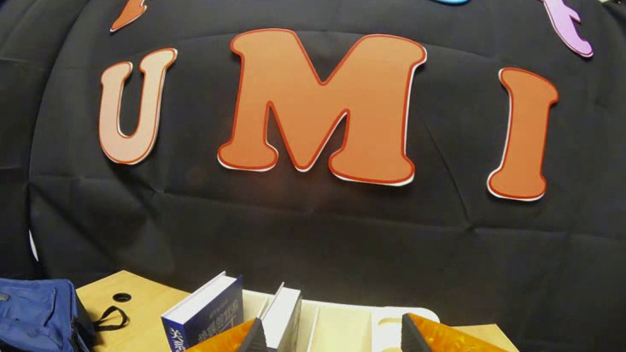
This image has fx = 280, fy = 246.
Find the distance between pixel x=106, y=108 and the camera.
~20.0 inches
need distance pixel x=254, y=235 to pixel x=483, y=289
~18.7 inches
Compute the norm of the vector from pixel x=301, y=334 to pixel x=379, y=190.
~11.2 inches
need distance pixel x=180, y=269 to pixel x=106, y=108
~19.3 inches
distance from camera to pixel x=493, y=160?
~15.1 inches
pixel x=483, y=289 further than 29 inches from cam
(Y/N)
N
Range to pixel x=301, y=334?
~13.3 inches
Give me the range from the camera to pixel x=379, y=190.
~16.9 inches
